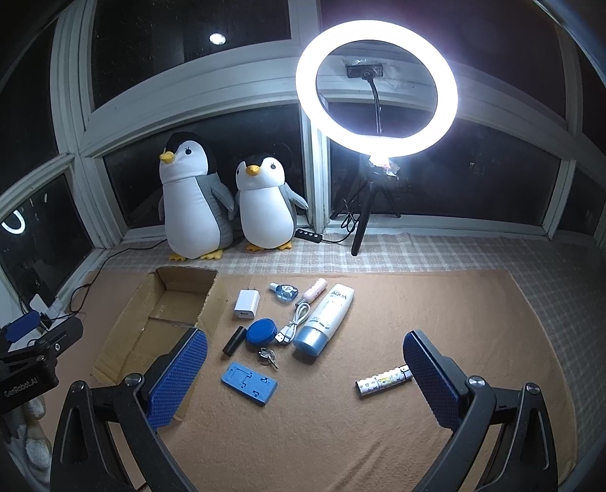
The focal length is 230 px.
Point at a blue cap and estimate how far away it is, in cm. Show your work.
Location: (261, 332)
Edge pixels: (250, 343), (273, 321)
Size in pixels = √((273 - 250)² + (343 - 321)²) = 32 px
Real size ≈ 4.9 cm
Distance from the camera = focal length × real size / size in pixels = 230 × 4.9 / 32 = 35.2 cm
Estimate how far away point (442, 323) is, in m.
0.35
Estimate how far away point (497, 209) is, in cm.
53.8
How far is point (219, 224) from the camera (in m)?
0.51
